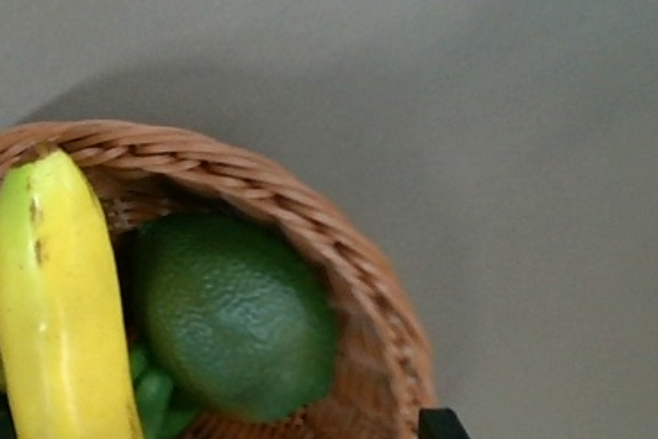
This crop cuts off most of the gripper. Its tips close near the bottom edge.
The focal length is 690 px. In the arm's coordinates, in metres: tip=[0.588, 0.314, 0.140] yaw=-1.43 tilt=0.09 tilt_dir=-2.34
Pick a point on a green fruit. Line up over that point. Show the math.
Green fruit: pixel (227, 302)
Going straight down, the gripper lands at: (215, 315)
Gap right in the picture ≈ 0.005 m
Gap up in the picture ≈ 0.003 m
Picture right, in the arm's axes = (cos(yaw), sin(yaw)) = (cos(-1.43), sin(-1.43)) = (0.140, -0.990)
Picture up, in the arm's axes = (-sin(yaw), cos(yaw)) = (0.990, 0.140)
Move = gap right · picture right + gap up · picture up = 0.005 · (0.140, -0.990) + 0.003 · (0.990, 0.140) = (0.004, -0.005) m
Target = tip + move = (0.588, 0.314) + (0.004, -0.005) = (0.592, 0.309) m
Length of the move = √(0.004² + (-0.005)²) = 0.006 m
Lined up before moving (within 0.02 m)? 0.006 < 0.02, so yes
